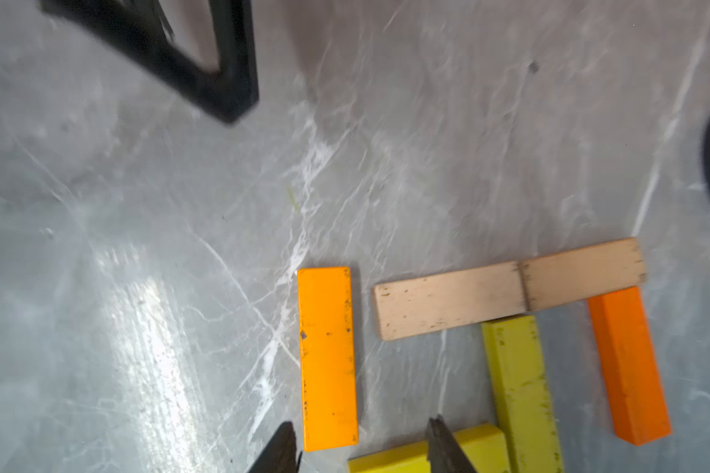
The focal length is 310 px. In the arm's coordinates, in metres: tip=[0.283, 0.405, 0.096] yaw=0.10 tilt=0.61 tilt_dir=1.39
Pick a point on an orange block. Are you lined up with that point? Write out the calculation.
Orange block: at (328, 358)
Going straight down, the gripper lands at: (340, 382)
Gap right in the picture ≈ -0.007 m
Gap up in the picture ≈ 0.012 m
Picture right, in the arm's axes = (cos(yaw), sin(yaw)) = (cos(0.10), sin(0.10)) = (0.995, 0.100)
Picture up, in the arm's axes = (-sin(yaw), cos(yaw)) = (-0.100, 0.995)
Move = gap right × picture right + gap up × picture up = -0.007 × (0.995, 0.100) + 0.012 × (-0.100, 0.995) = (-0.008, 0.011) m
Target = tip + move = (0.283, 0.405) + (-0.008, 0.011) = (0.275, 0.416) m
Length of the move = √((-0.008)² + 0.011²) = 0.014 m
Lined up (within 0.02 m)? 0.014 < 0.02, so yes
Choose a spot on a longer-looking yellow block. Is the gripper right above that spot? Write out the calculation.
Longer-looking yellow block: at (521, 399)
Going straight down, the gripper lands at: (340, 382)
Gap right in the picture ≈ 0.106 m
Gap up in the picture ≈ -0.012 m
Picture right, in the arm's axes = (cos(yaw), sin(yaw)) = (cos(0.10), sin(0.10)) = (0.995, 0.100)
Picture up, in the arm's axes = (-sin(yaw), cos(yaw)) = (-0.100, 0.995)
Move = gap right × picture right + gap up × picture up = 0.106 × (0.995, 0.100) + (-0.012) × (-0.100, 0.995) = (0.107, -0.001) m
Target = tip + move = (0.283, 0.405) + (0.107, -0.001) = (0.390, 0.404) m
Length of the move = √(0.107² + (-0.001)²) = 0.107 m
Lined up (within 0.02 m)? 0.107 ≥ 0.02, so no
